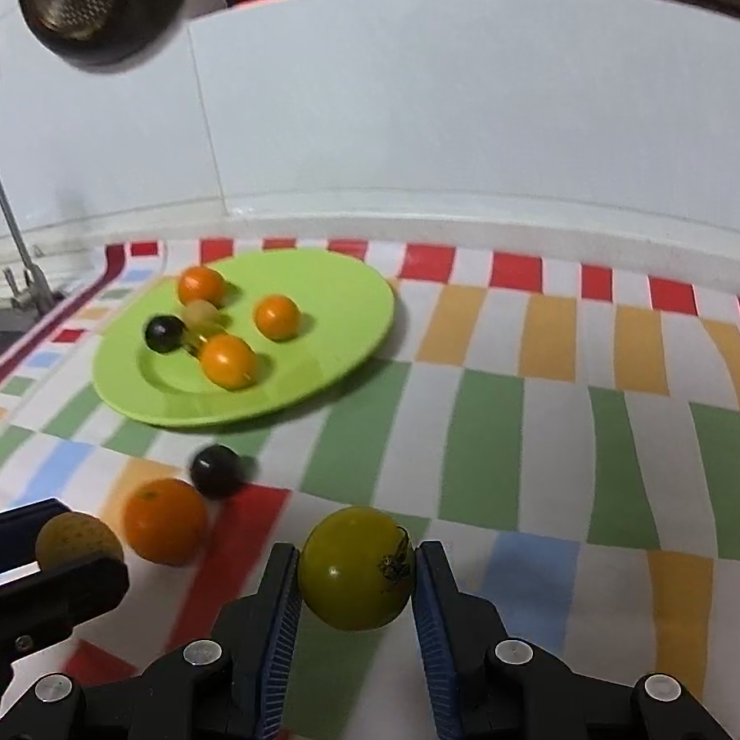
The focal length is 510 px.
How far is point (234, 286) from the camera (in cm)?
40.3
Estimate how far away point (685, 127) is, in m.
0.28
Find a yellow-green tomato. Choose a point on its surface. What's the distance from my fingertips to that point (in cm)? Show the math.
Where the fingertips would meet: at (360, 561), depth ≈ 12.9 cm
Yellow-green tomato: at (355, 578), depth ≈ 10.4 cm
Forward = object depth - fingertip depth = 10.4 - 12.9 = -2.5 cm
Right of the fingertips ≈ -0.1 cm
Down from the fingertips ≈ -0.3 cm
Distance = sqrt(forward^2 + right^2 + down^2) = sqrt((-2.5)^2 + (-0.1)^2 + (-0.3)^2) = 2.5 cm
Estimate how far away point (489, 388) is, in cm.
28.7
